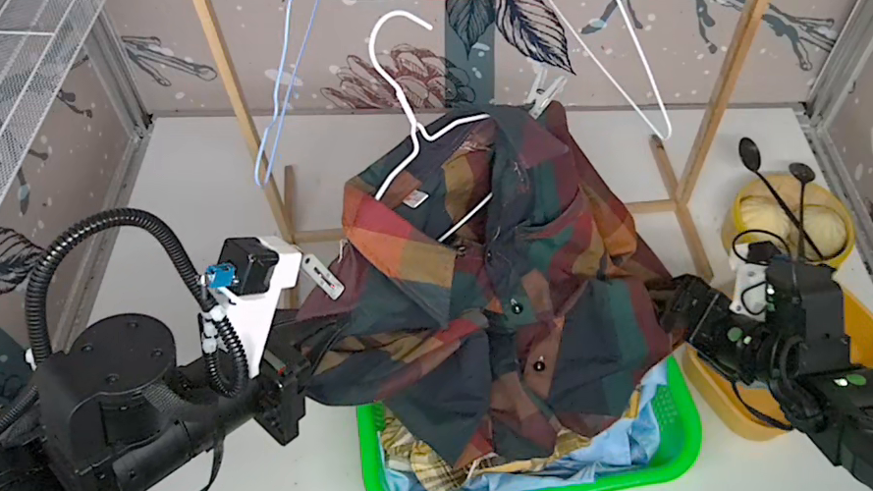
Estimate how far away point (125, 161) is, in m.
1.240
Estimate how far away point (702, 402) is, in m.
0.906
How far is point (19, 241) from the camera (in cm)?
95.1
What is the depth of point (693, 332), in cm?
74.8
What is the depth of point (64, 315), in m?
1.047
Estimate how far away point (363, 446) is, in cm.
78.0
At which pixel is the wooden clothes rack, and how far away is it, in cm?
(272, 188), 96.3 cm
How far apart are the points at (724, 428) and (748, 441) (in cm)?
3.0
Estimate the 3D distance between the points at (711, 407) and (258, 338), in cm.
64.3
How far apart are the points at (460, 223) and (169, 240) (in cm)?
29.9
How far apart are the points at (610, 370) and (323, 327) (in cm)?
34.1
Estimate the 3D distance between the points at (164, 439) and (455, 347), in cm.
29.8
